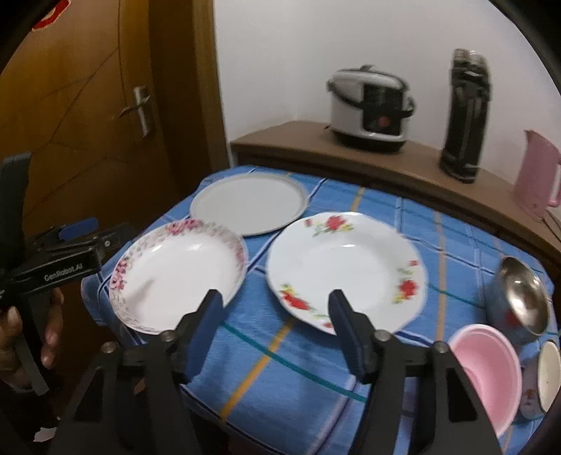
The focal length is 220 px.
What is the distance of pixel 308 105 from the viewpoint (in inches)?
28.74

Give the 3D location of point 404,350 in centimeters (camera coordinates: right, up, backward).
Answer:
(4.9, -4.2, -6.1)

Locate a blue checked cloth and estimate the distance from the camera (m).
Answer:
(281, 368), 0.160 m

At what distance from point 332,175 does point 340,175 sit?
0.060ft

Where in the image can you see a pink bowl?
[487, 375]

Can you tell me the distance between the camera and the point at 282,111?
70.0 centimetres

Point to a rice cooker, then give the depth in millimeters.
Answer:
[372,109], 368 millimeters

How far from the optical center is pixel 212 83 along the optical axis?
403 millimetres

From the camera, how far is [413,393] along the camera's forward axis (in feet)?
0.394

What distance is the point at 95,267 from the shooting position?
0.384ft

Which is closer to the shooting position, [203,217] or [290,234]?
[290,234]

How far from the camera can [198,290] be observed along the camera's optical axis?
22.5 cm

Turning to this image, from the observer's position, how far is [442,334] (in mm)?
159

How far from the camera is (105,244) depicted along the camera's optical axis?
0.463 feet

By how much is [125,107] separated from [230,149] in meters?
0.347

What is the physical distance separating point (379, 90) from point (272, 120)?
0.420 metres

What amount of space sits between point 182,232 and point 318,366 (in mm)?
243

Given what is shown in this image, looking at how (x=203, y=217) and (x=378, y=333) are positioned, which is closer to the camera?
(x=378, y=333)

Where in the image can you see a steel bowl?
(522, 298)

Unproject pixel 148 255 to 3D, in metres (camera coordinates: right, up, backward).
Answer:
(-0.174, -0.023, -0.263)

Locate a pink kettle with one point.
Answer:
[536,175]

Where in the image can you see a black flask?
(466, 116)

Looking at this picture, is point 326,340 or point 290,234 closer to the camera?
point 326,340
